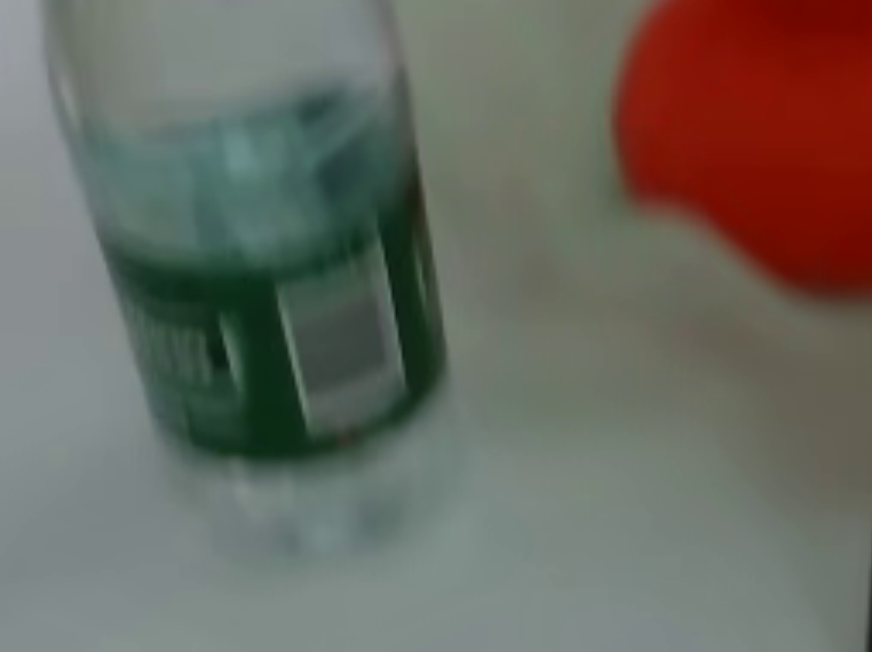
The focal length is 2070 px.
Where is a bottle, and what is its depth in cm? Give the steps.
Position in the image: (231, 90)
Edges: (71, 142), (401, 60)
Size in pixels = √((401 - 71)² + (142 - 60)²) = 340 px
Physical size ≈ 5.7 cm
Depth = focal length · physical size / size in pixels = 2070 · 5.7 / 340 = 34.7 cm
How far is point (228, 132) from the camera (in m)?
0.339
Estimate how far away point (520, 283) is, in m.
0.462
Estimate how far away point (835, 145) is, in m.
0.420
